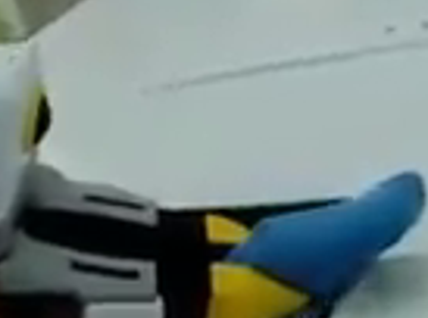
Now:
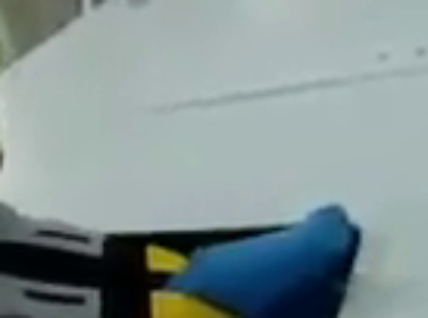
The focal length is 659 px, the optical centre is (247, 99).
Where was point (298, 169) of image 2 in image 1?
[306, 146]
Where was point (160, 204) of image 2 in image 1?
[167, 182]
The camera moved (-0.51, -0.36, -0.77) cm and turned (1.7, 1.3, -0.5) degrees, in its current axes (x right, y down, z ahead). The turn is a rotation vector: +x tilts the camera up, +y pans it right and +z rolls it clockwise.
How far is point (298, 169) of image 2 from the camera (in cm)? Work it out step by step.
In image 1: (306, 146)
Lens distortion: small
With the camera's turn undone = (306, 146) rotated by (-1.7, -1.3, 0.5) degrees = (291, 166)
Parallax in x = 291 - 298 = -7 px, too small to triangulate
Estimated depth ≈ 44.0 cm
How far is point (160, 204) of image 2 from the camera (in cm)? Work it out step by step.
In image 1: (167, 182)
Lens distortion: small
With the camera's turn undone = (167, 182) rotated by (-1.7, -1.3, 0.5) degrees = (151, 201)
Parallax in x = 151 - 160 = -9 px, too small to triangulate
Estimated depth ≈ 45.8 cm
